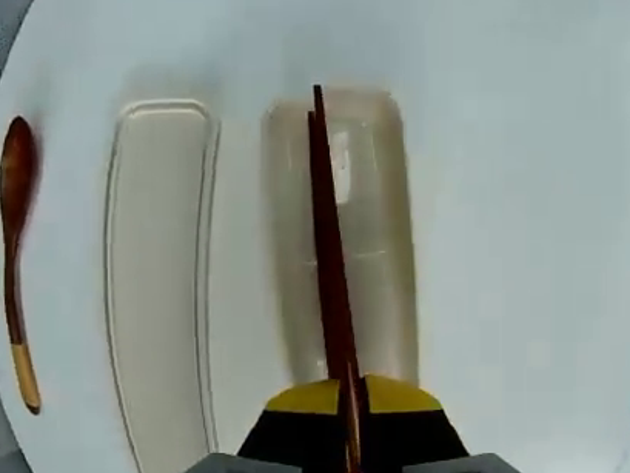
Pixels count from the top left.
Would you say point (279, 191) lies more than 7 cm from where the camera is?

yep

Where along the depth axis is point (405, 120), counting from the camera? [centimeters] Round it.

~14 cm

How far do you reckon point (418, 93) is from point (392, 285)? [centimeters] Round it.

~9 cm

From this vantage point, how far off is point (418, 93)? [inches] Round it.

~5 in

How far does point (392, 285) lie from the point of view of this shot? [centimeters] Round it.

~14 cm

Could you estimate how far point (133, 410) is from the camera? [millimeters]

~139 mm

